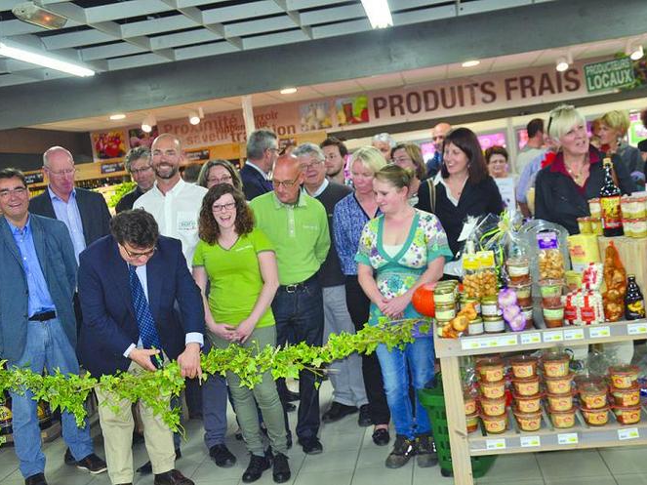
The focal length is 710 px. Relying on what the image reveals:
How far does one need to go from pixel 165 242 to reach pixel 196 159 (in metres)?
9.26

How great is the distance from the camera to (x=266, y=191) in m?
5.25

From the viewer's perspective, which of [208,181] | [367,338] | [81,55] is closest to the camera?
[367,338]

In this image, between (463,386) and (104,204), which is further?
(104,204)

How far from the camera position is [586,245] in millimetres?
3324

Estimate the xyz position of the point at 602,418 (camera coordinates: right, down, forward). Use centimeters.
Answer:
(126, 79, 322)

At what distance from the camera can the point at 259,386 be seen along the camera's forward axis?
3.93 m

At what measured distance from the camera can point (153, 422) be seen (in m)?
3.83

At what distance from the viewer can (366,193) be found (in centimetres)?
441

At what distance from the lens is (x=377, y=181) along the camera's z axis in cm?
380

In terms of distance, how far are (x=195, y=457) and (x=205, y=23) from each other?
13.6 feet

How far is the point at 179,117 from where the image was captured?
43.9 feet

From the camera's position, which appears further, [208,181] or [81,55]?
[81,55]

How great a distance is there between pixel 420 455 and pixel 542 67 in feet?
32.4

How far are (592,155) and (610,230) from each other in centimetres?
102

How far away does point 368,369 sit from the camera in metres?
4.43

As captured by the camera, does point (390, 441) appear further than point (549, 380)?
Yes

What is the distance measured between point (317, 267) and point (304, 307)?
26cm

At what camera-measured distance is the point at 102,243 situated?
3720 mm

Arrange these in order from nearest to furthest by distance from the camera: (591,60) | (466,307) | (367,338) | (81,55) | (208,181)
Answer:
(466,307)
(367,338)
(208,181)
(81,55)
(591,60)

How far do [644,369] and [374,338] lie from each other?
1316mm

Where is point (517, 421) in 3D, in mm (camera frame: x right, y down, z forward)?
(908, 835, 3334)

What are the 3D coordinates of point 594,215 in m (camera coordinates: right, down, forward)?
(1.30, -0.13, 3.42)
